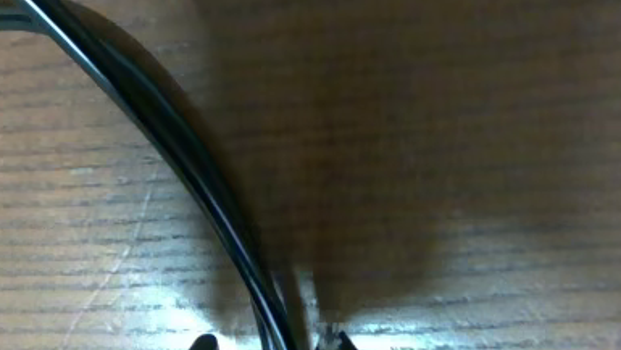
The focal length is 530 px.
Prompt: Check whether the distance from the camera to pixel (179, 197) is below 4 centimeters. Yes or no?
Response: No.

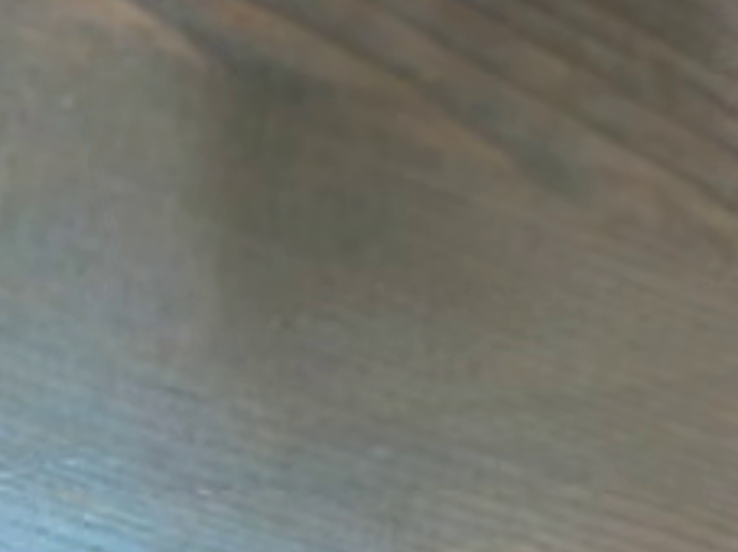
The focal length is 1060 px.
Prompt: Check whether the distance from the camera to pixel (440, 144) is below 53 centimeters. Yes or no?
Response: Yes.

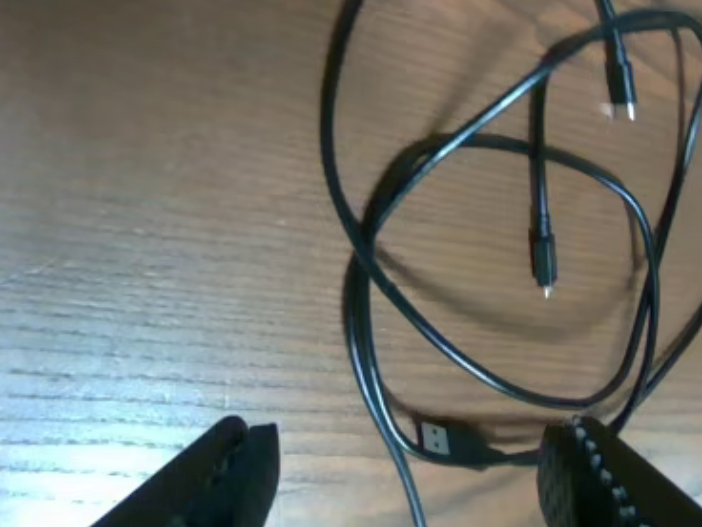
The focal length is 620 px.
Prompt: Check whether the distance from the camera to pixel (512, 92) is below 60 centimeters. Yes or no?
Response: Yes.

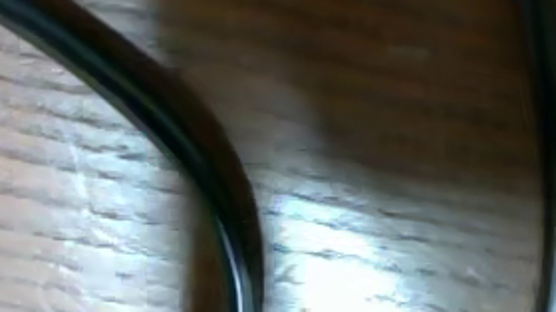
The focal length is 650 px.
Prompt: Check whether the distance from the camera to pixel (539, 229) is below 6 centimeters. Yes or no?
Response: No.

